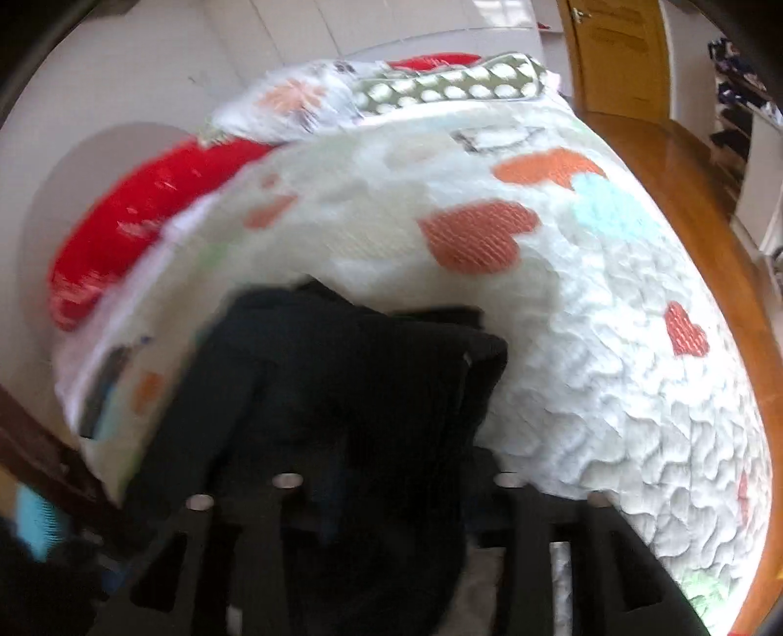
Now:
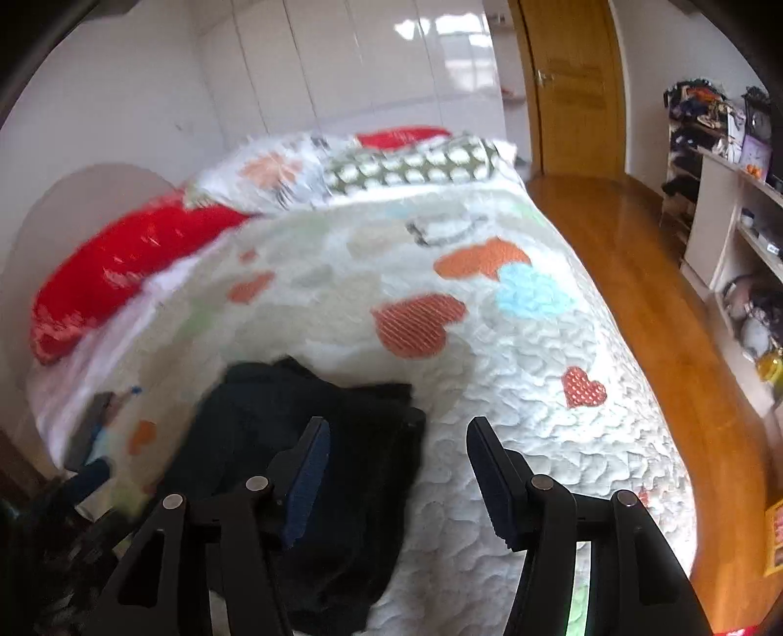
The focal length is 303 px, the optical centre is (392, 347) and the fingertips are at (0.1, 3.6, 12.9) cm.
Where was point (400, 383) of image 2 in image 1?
[461, 307]
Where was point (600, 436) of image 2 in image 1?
[708, 398]
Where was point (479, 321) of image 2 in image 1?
[557, 233]
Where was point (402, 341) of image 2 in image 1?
[460, 254]
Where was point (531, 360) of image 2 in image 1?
[626, 288]
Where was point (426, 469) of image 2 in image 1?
[502, 432]
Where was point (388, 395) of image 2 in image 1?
[448, 322]
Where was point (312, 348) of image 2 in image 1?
[342, 266]
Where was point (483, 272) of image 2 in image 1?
[553, 180]
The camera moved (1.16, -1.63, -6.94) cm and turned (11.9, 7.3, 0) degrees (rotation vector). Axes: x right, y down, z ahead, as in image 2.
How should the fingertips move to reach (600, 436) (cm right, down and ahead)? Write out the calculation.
Same point in image 1: (708, 398)
Lens distortion: too large to triangulate
Depth by eye ~ 18.3 cm
Right of the camera ~ 15.7 cm
Down from the camera ~ 6.8 cm
From the fingertips = (right, down, depth) - fingertips = (15.7, 6.8, 18.3) - (0.1, 3.6, 12.9) = (15.6, 3.2, 5.4) cm
Would the fingertips close on that exact spot? no
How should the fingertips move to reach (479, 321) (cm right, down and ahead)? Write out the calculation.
Same point in image 1: (557, 233)
Lens distortion: too large to triangulate
Depth by eye ~ 28.4 cm
Right of the camera ~ 8.4 cm
Down from the camera ~ -2.5 cm
From the fingertips = (right, down, depth) - fingertips = (8.4, -2.5, 28.4) - (0.1, 3.6, 12.9) = (8.3, -6.1, 15.5) cm
Would the fingertips close on that exact spot? no
